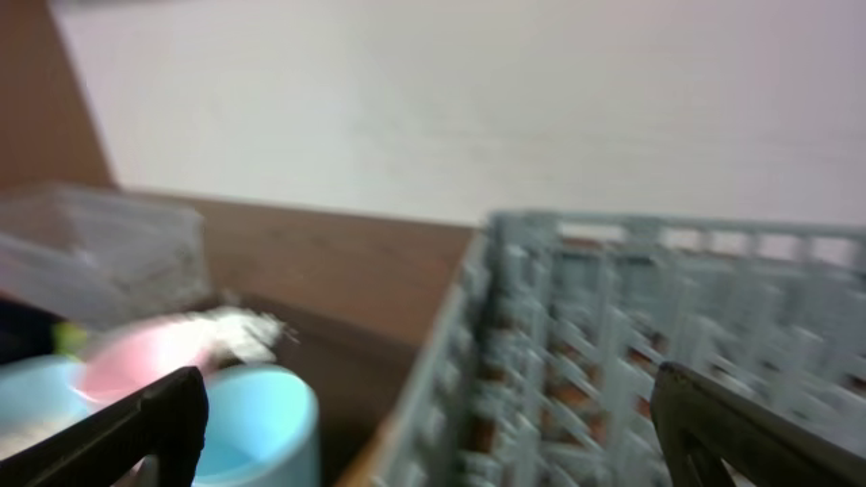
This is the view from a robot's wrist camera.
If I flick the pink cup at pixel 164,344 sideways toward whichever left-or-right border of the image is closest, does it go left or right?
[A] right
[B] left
[B] left
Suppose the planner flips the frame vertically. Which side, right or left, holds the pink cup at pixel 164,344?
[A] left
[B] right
[A] left
